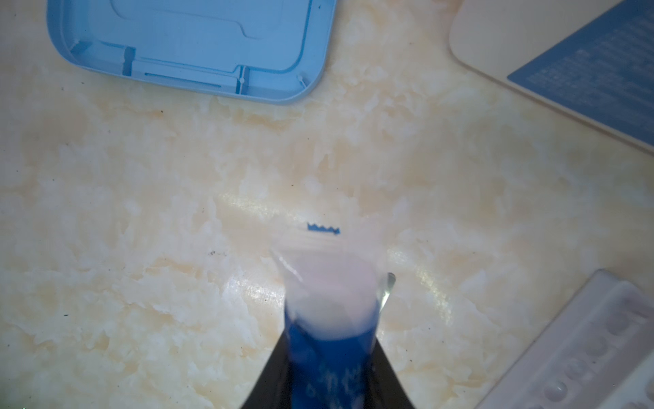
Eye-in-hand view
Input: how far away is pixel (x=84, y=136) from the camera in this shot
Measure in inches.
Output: Around 8.6 inches.
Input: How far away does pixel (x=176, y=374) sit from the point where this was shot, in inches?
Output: Around 8.8 inches.
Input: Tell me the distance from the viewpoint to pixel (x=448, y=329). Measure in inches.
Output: Around 7.6 inches.
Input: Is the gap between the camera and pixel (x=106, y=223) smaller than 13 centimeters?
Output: No.
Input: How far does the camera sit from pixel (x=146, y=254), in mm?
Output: Around 219 millimeters.
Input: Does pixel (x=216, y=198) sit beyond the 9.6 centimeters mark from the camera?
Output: Yes.
